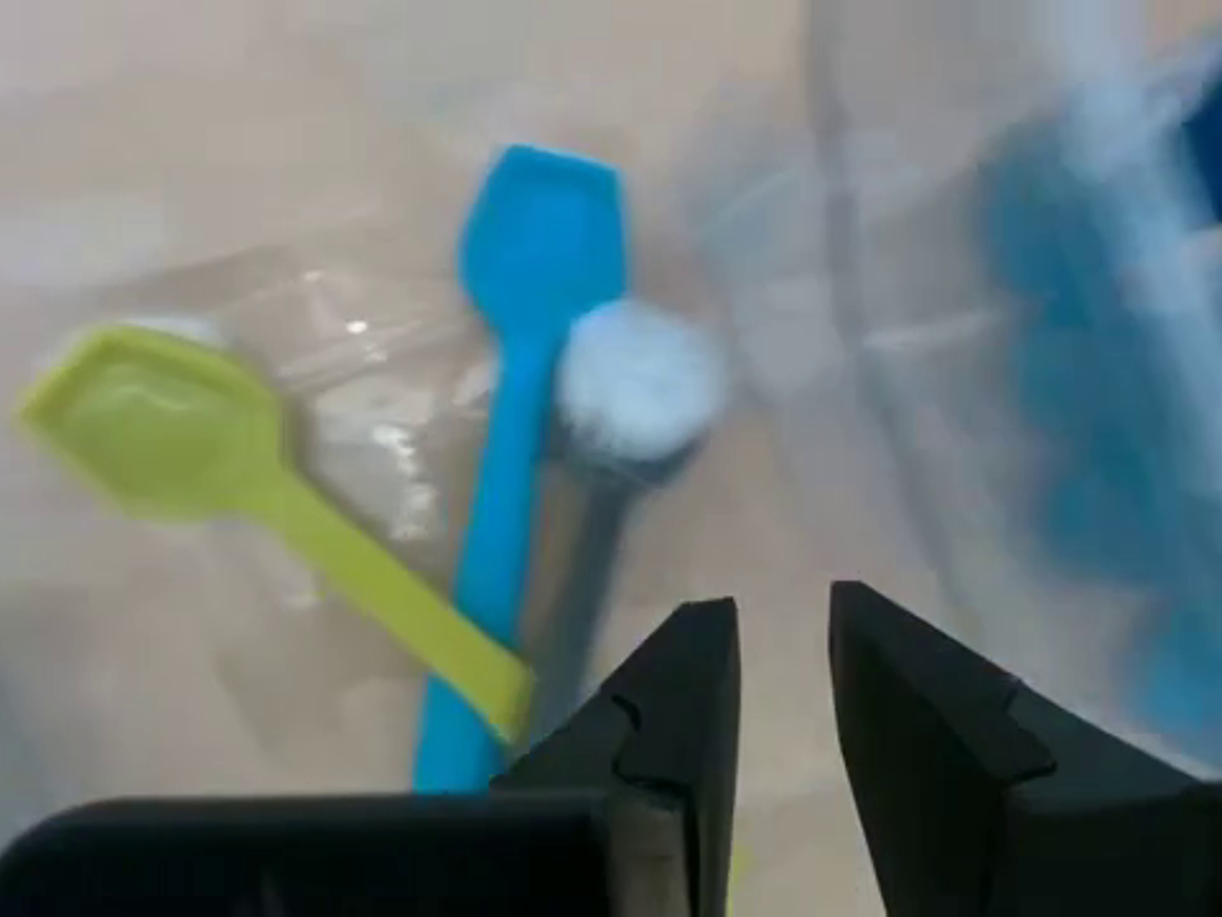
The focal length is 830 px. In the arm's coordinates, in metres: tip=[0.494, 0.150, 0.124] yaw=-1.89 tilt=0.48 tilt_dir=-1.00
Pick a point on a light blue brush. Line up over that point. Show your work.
Light blue brush: at (515, 406)
Going straight down, the gripper lands at: (599, 546)
Error right in the image ~ -0.024 m
Error up in the image ~ 0.037 m
Image right, in the arm's axes = (cos(yaw), sin(yaw)) = (cos(-1.89), sin(-1.89)) = (-0.314, -0.949)
Image up, in the arm's axes = (-sin(yaw), cos(yaw)) = (0.949, -0.314)
Move = error right * image right + error up * image up = -0.024 * (-0.314, -0.949) + 0.037 * (0.949, -0.314) = (0.043, 0.011) m
Goal = tip + move = (0.494, 0.150) + (0.043, 0.011) = (0.537, 0.161) m
Length of the move = sqrt(0.043**2 + 0.011**2) = 0.044 m
Lined up to begin with (within 0.02 m)? 0.044 >= 0.02, so no
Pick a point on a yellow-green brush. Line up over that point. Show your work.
Yellow-green brush: at (260, 497)
Going straight down, the gripper lands at: (599, 546)
Error right in the image ~ -0.082 m
Error up in the image ~ 0.014 m
Image right, in the arm's axes = (cos(yaw), sin(yaw)) = (cos(-1.89), sin(-1.89)) = (-0.314, -0.949)
Image up, in the arm's axes = (-sin(yaw), cos(yaw)) = (0.949, -0.314)
Move = error right * image right + error up * image up = -0.082 * (-0.314, -0.949) + 0.014 * (0.949, -0.314) = (0.039, 0.073) m
Goal = tip + move = (0.494, 0.150) + (0.039, 0.073) = (0.533, 0.223) m
Length of the move = sqrt(0.039**2 + 0.073**2) = 0.083 m
Lined up to begin with (within 0.02 m)? 0.083 >= 0.02, so no
